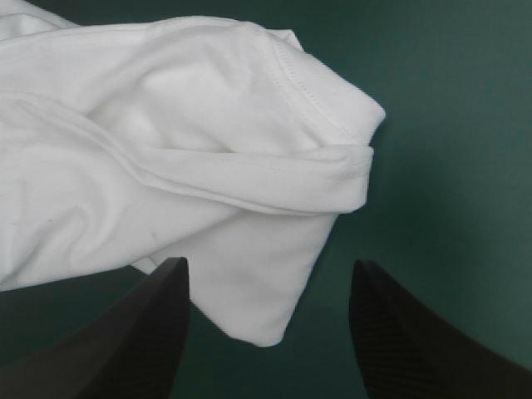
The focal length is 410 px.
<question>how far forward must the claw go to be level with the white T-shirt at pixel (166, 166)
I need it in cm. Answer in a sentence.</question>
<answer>For the fingertips to be even with the white T-shirt at pixel (166, 166), the arm must advance 9 cm.</answer>
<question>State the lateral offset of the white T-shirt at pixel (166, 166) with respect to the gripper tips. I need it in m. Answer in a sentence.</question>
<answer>The lateral shift required before the jaws line up with the white T-shirt at pixel (166, 166) is 0.05 m left.</answer>
